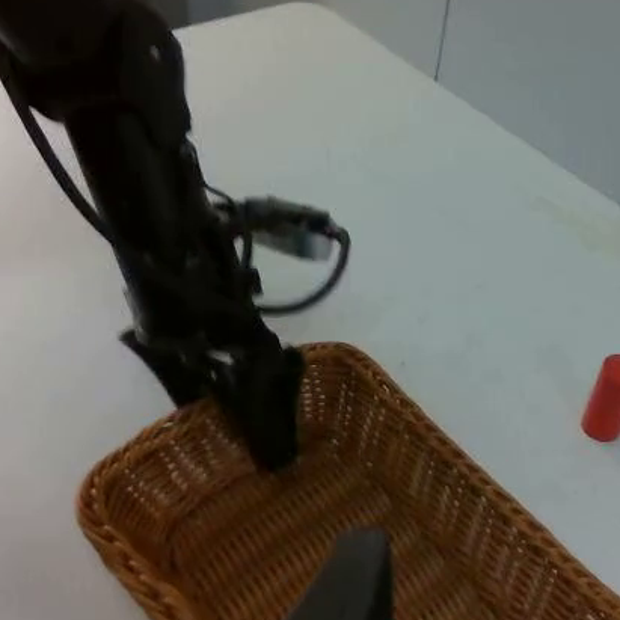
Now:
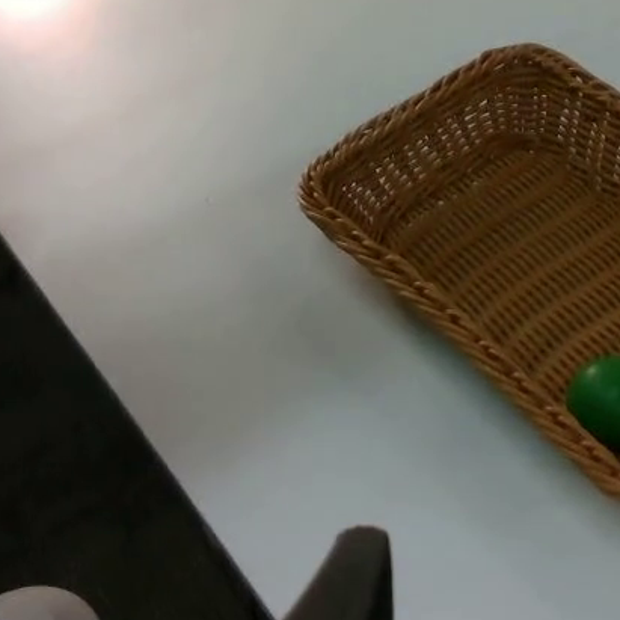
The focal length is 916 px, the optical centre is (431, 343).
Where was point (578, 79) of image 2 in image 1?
[385, 388]
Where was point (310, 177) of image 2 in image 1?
[92, 483]
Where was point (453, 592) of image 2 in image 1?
out of view
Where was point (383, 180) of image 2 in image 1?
[176, 474]
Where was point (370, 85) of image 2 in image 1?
hidden
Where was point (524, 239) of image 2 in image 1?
[316, 548]
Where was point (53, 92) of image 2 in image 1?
out of view
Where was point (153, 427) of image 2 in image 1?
out of view
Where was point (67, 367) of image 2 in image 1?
out of view
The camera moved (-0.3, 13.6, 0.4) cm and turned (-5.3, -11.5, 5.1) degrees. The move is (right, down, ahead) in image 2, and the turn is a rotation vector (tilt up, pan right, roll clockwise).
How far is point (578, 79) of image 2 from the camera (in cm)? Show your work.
In image 1: (385, 388)
Lens distortion: small
Corrected for the turn = (385, 388) rotated by (5.3, 11.5, -5.1) degrees = (570, 299)
Disparity in y = 299 − 79 = 220 px
Pixels from centre = 299 − 343 = -44 px
Depth = (focal length × move down − pixels from centre × move ahead) / disparity = (916 × 13.6 − (-44) × 0.4) / 220 = (12457.6 − (-17.6)) / 220 = 12475.2 / 220 = 56.7 cm
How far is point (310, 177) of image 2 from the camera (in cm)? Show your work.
In image 1: (92, 483)
Lens distortion: small
Corrected for the turn = (92, 483) rotated by (5.3, 11.5, -5.1) degrees = (300, 412)
Disparity in y = 412 − 177 = 235 px
Pixels from centre = 412 − 343 = 69 px
Depth = (focal length × move down − pixels from centre × move ahead) / disparity = (916 × 13.6 − 69 × 0.4) / 235 = (12457.6 − 27.6) / 235 = 12430 / 235 = 52.9 cm
